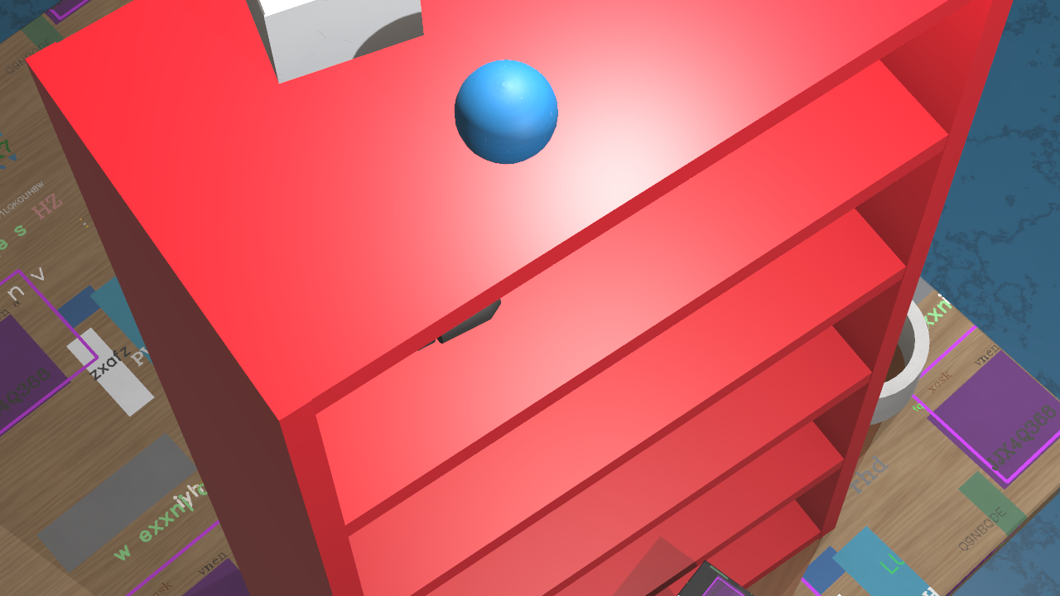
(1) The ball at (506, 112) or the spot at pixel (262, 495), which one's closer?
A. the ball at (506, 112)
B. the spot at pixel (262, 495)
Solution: A.
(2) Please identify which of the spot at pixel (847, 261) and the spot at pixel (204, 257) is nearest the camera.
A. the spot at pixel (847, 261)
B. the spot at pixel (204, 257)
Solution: B.
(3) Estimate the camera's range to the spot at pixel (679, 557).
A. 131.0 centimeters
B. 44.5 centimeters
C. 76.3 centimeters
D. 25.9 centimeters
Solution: A.
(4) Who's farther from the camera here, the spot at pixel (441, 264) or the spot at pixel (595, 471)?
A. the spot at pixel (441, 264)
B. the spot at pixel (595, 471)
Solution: B.
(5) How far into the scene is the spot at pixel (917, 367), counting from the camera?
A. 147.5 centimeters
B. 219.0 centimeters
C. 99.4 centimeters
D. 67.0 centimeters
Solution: A.
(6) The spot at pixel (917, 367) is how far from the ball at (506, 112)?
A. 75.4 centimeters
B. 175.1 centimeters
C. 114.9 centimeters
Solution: A.
